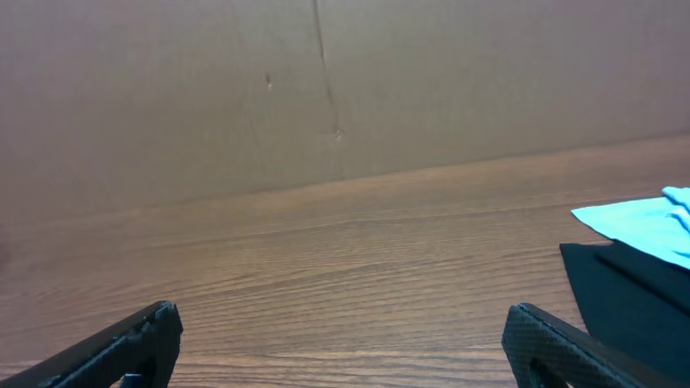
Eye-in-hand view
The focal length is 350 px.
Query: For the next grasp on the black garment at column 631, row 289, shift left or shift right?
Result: right
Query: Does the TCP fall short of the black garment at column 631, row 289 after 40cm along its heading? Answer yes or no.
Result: No.
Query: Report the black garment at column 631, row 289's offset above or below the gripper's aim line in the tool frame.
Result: 13.0cm down.
